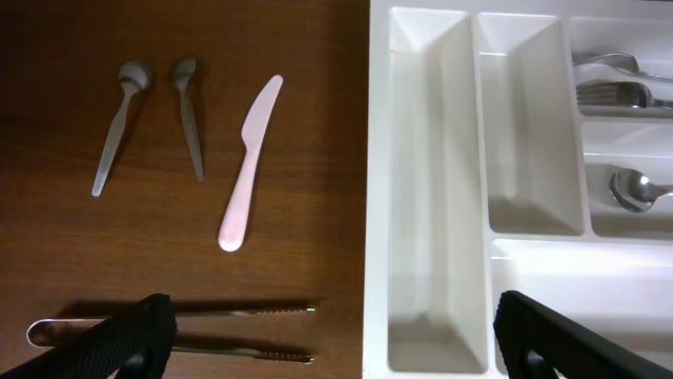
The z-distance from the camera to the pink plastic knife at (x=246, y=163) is 0.314 m.
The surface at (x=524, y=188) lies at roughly 0.318 m from the camera.
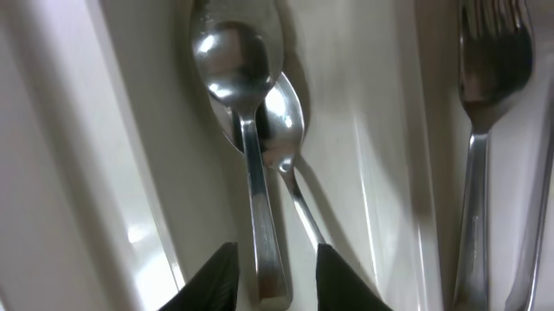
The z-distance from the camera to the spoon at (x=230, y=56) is 0.112 m.
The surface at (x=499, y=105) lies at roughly 0.122 m from the camera.
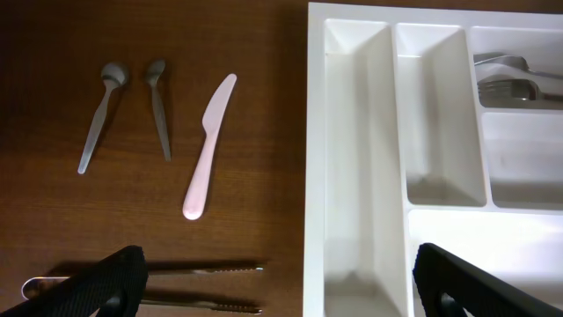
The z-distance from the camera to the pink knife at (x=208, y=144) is 0.318 m.
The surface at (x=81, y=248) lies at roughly 0.292 m from the camera.
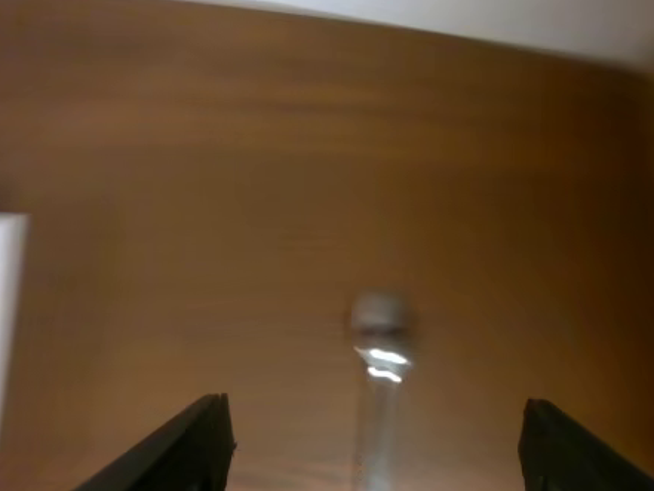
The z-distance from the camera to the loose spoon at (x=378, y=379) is 0.398 m.
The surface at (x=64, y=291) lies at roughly 0.376 m from the camera.
